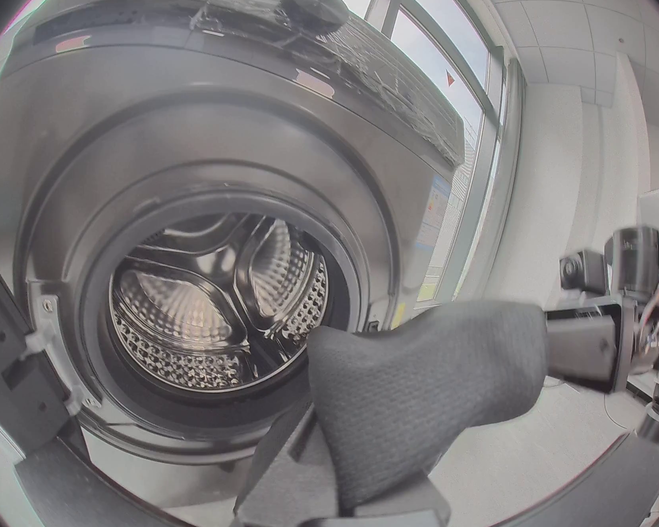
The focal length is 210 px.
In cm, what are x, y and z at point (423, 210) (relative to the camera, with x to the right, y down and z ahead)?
(13.3, -7.7, 27.3)

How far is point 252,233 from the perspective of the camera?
445 mm

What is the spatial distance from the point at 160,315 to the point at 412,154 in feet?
1.832

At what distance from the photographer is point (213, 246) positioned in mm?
401

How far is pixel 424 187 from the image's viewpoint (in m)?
0.257

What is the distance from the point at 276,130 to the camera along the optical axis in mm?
149

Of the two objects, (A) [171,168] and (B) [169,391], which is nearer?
(A) [171,168]

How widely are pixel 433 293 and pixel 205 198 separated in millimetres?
2064

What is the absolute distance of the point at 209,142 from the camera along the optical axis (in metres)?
0.129

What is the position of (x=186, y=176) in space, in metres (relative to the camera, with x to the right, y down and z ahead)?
(-0.105, -0.065, 0.129)

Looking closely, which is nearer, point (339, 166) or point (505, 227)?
point (339, 166)

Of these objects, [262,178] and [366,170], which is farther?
[366,170]

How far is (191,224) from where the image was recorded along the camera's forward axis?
0.367m

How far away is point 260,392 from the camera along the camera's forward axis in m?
0.303

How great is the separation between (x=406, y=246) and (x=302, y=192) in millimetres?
169

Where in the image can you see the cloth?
(426, 375)

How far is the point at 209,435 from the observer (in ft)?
0.657

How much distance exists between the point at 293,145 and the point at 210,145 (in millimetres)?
66
